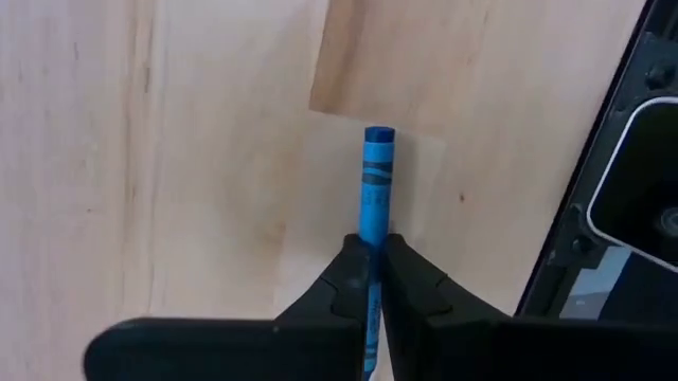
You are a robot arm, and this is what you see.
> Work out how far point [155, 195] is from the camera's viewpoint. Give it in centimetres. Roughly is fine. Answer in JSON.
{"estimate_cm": 9}
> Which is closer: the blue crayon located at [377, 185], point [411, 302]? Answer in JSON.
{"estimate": "point [411, 302]"}
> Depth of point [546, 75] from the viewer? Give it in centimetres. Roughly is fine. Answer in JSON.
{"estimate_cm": 9}
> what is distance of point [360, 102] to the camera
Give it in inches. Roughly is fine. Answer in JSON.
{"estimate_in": 3}
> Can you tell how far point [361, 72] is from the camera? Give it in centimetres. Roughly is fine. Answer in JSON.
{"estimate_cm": 8}
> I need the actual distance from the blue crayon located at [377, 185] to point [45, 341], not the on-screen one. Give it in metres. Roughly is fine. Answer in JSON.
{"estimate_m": 0.10}
